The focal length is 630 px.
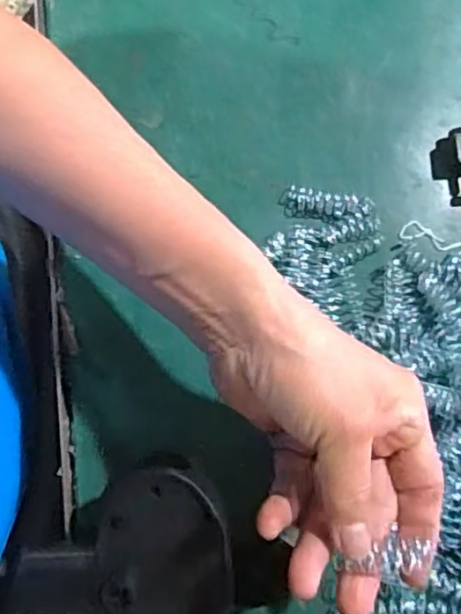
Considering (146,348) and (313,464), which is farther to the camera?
(146,348)

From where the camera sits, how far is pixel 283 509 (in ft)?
0.925

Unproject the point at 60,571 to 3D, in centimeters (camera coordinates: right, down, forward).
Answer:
(-8.4, 12.9, 33.8)

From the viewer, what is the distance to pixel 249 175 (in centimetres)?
39.9

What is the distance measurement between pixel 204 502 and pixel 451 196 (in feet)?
0.768

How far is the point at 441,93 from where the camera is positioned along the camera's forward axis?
39.5 cm

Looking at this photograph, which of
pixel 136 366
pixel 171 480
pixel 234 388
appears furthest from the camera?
pixel 136 366

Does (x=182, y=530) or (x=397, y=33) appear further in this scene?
(x=397, y=33)

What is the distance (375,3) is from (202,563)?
0.354 metres

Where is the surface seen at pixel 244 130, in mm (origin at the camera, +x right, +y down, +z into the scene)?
(9, -115, 400)

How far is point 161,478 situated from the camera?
12.90 inches

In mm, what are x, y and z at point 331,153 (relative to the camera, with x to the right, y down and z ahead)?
(65, -99, 397)

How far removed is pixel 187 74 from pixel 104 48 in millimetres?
56

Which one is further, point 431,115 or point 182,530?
point 431,115

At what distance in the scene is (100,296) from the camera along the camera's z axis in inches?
15.07

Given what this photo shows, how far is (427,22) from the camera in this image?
1.304 ft

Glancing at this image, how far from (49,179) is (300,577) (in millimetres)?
199

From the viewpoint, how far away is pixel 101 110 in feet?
0.928

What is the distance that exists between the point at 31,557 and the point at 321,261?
22.2cm

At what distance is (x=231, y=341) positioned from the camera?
10.81 inches

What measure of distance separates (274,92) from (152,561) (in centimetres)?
28.1

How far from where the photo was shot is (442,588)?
0.358 meters

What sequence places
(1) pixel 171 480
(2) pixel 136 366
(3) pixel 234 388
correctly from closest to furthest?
(3) pixel 234 388 < (1) pixel 171 480 < (2) pixel 136 366
